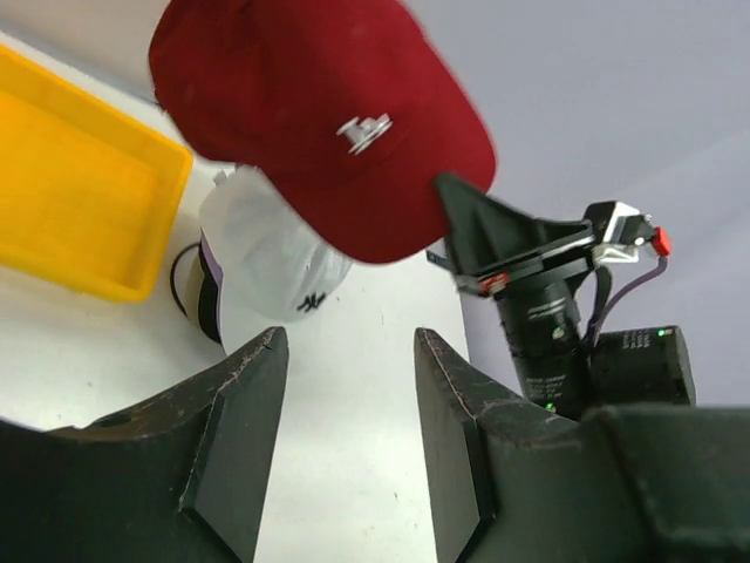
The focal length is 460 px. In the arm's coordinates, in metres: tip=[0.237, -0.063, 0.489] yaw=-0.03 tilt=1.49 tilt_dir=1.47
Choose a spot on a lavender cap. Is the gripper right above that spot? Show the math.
Lavender cap: at (209, 276)
Spot straight below the gripper: (19, 497)
Gap right in the image ≈ 0.085 m
Gap up in the image ≈ 0.239 m
Image right, in the arm's axes = (cos(yaw), sin(yaw)) = (cos(-0.03), sin(-0.03)) = (1.000, -0.030)
Image up, in the arm's axes = (-sin(yaw), cos(yaw)) = (0.030, 1.000)
Move = gap right × image right + gap up × image up = 0.085 × (1.000, -0.030) + 0.239 × (0.030, 1.000) = (0.092, 0.236) m
Target = tip + move = (0.237, -0.063) + (0.092, 0.236) = (0.329, 0.173) m
Length of the move = √(0.092² + 0.236²) = 0.253 m
Lined up (within 0.02 m)? 0.253 ≥ 0.02, so no
